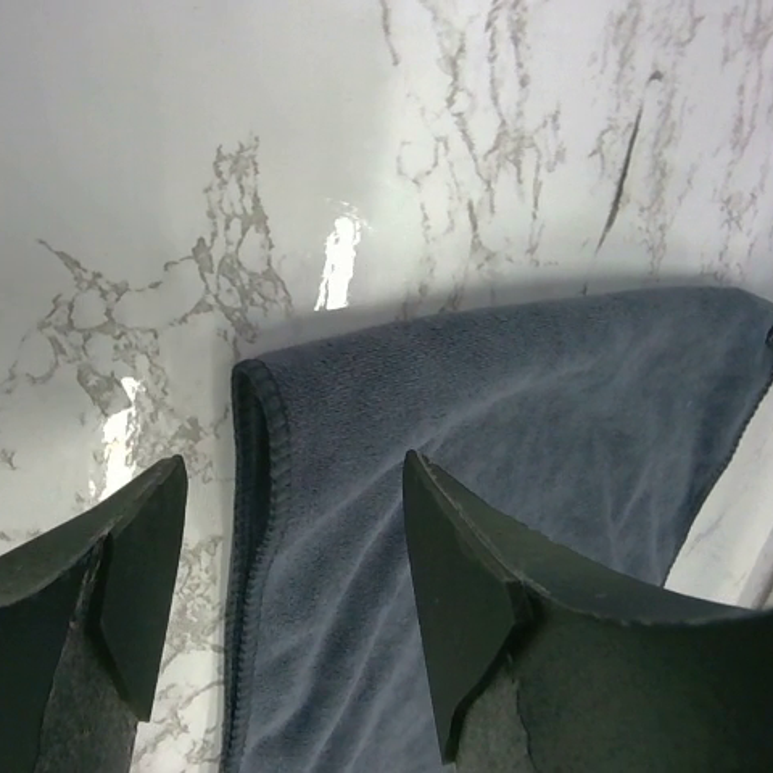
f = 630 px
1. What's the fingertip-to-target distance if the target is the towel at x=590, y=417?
Close to 167mm.
